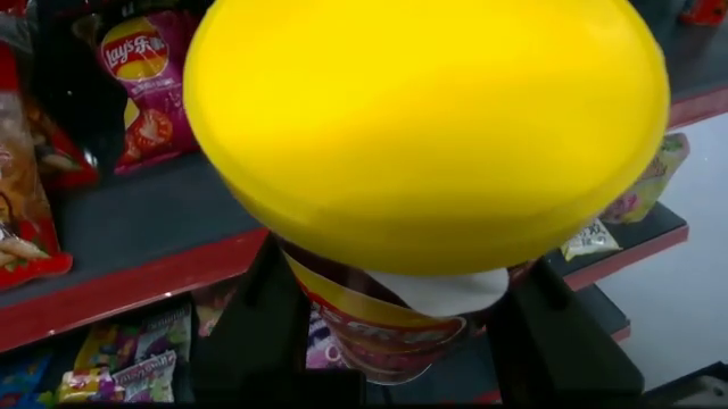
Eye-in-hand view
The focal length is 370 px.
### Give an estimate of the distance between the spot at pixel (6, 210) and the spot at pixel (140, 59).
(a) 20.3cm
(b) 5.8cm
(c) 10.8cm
a

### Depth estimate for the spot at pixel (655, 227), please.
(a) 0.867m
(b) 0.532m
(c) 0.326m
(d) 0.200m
a

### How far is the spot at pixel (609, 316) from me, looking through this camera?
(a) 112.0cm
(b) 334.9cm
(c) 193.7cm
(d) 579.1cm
a

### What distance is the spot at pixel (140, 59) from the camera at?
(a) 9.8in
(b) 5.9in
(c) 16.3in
c

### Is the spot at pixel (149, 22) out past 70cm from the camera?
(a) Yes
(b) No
b

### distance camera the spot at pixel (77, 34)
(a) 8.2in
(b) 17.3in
b

